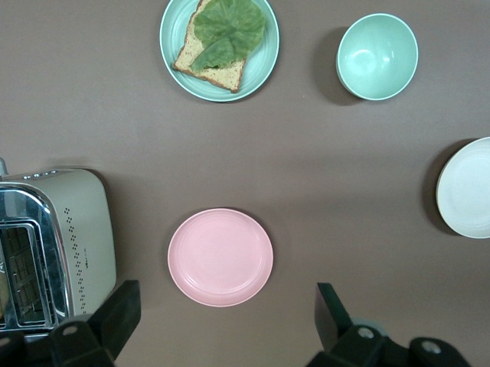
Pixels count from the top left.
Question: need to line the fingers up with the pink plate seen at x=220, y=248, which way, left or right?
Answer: left

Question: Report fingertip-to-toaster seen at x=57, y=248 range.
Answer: 12.8 in

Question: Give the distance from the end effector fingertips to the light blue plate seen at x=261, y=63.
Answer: 17.5 in

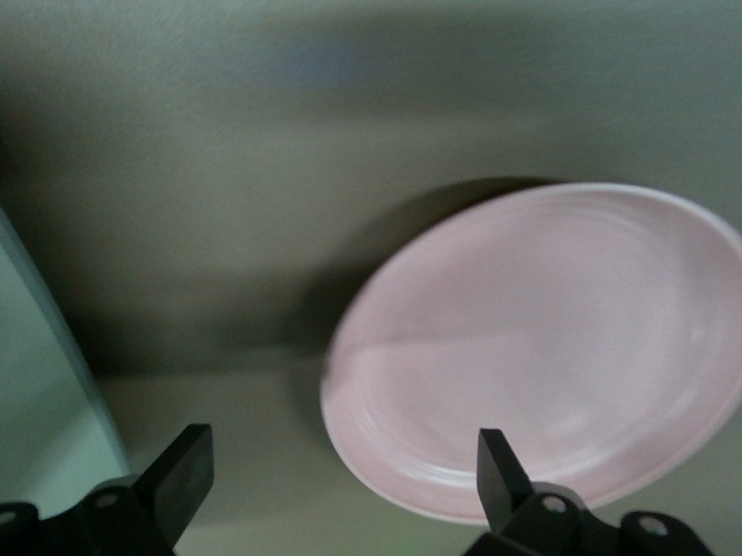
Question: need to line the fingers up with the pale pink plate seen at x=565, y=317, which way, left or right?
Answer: right

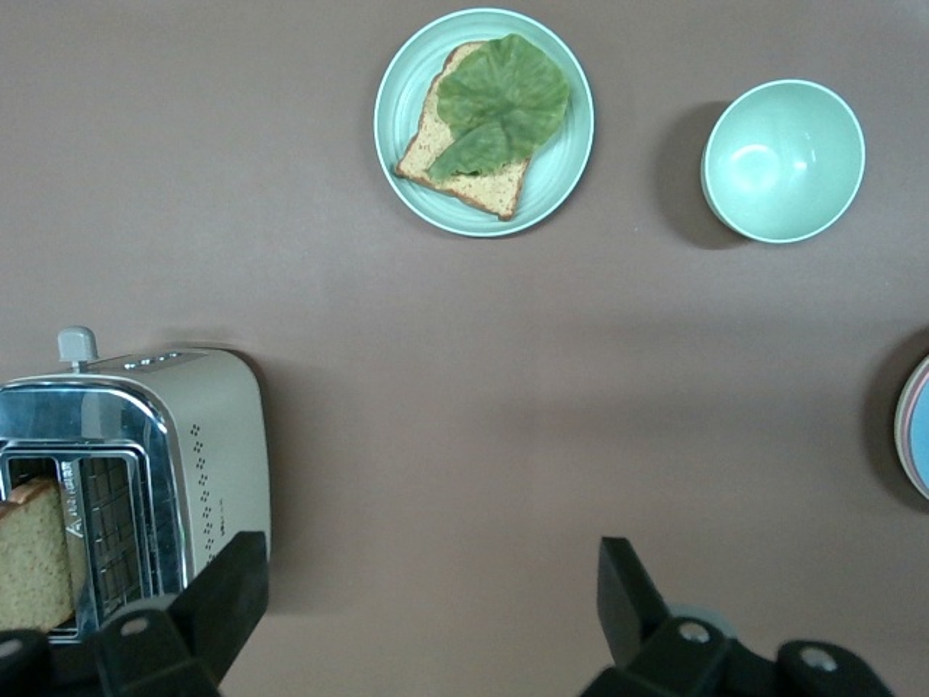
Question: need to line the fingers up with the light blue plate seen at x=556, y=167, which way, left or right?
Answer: right

